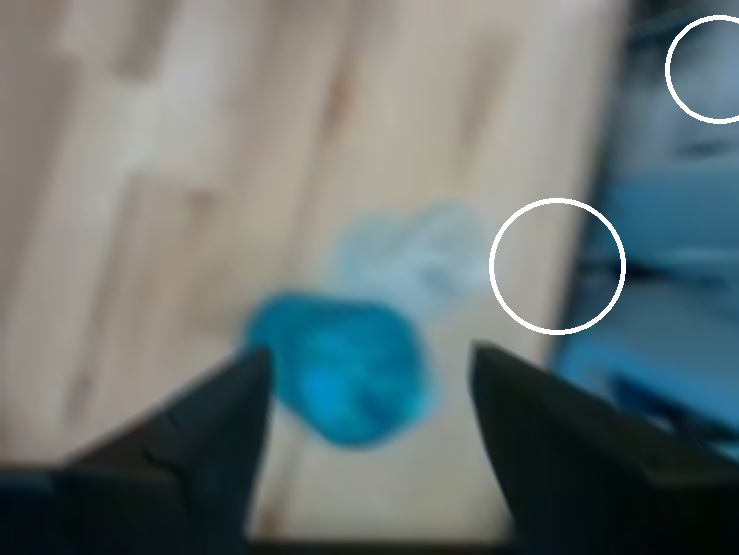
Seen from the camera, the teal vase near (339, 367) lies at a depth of 0.20 meters.
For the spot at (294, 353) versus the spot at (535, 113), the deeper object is the spot at (535, 113).
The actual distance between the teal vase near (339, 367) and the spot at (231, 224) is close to 0.11 meters.
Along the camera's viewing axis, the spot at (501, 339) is 0.37 meters out.
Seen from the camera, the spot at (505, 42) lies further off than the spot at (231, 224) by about 0.09 meters.
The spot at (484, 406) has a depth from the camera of 0.10 meters.
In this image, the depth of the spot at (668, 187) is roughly 0.40 meters.
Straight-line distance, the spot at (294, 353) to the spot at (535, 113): 0.27 meters.
